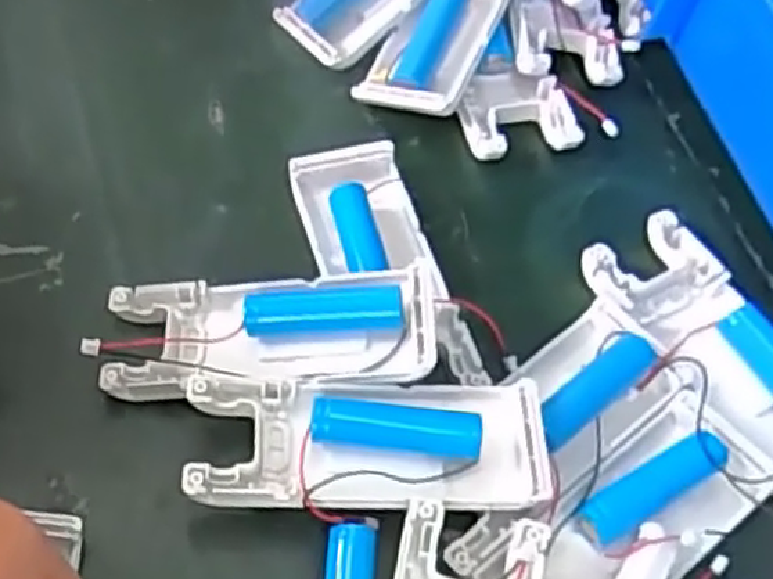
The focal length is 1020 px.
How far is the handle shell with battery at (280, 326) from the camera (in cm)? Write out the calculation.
Endpoints: (82, 347), (432, 322)
Real span ≈ 11.3 cm
Apparent span = √((432 − 82)² + (347 − 322)²) = 351 px
Depth = focal length × real span / apparent span = 1020 × 11.3 / 351 = 32.8 cm
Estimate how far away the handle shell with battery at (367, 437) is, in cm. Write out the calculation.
Endpoints: (183, 469), (549, 460)
Real span ≈ 11.0 cm
Apparent span = √((549 − 183)² + (469 − 460)²) = 366 px
Depth = focal length × real span / apparent span = 1020 × 11.0 / 366 = 30.7 cm
